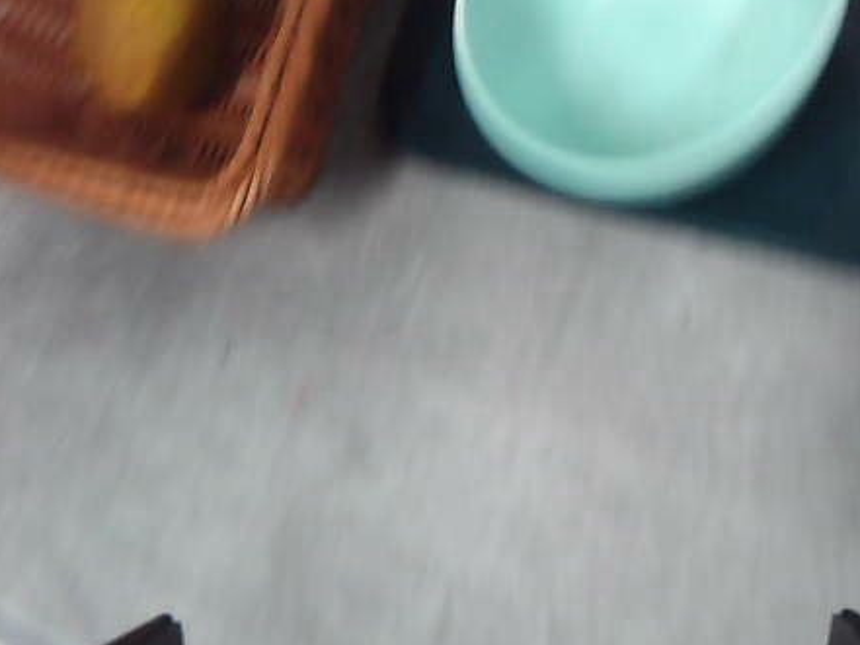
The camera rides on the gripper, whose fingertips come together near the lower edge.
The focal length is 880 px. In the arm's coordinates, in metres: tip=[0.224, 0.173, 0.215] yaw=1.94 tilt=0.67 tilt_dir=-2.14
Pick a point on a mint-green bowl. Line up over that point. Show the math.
Mint-green bowl: at (626, 82)
Where the gripper would land: (742, 600)
Gap right in the image ≈ -0.033 m
Gap up in the image ≈ 0.182 m
Image right, in the arm's axes = (cos(yaw), sin(yaw)) = (cos(1.94), sin(1.94)) = (-0.361, 0.933)
Image up, in the arm's axes = (-sin(yaw), cos(yaw)) = (-0.933, -0.361)
Move = gap right × image right + gap up × image up = -0.033 × (-0.361, 0.933) + 0.182 × (-0.933, -0.361) = (-0.158, -0.096) m
Goal = tip + move = (0.224, 0.173) + (-0.158, -0.096) = (0.066, 0.077) m
Length of the move = √((-0.158)² + (-0.096)²) = 0.185 m
Lined up to begin with (within 0.02 m)? 0.185 ≥ 0.02, so no
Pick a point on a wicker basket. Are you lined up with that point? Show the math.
Wicker basket: at (10, 110)
Where the gripper would land: (742, 600)
Gap right in the image ≈ -0.296 m
Gap up in the image ≈ 0.205 m
Image right, in the arm's axes = (cos(yaw), sin(yaw)) = (cos(1.94), sin(1.94)) = (-0.361, 0.933)
Image up, in the arm's axes = (-sin(yaw), cos(yaw)) = (-0.933, -0.361)
Move = gap right × image right + gap up × image up = -0.296 × (-0.361, 0.933) + 0.205 × (-0.933, -0.361) = (-0.084, -0.350) m
Goal = tip + move = (0.224, 0.173) + (-0.084, -0.350) = (0.140, -0.177) m
Length of the move = √((-0.084)² + (-0.350)²) = 0.360 m
Lined up (within 0.02 m)? 0.360 ≥ 0.02, so no
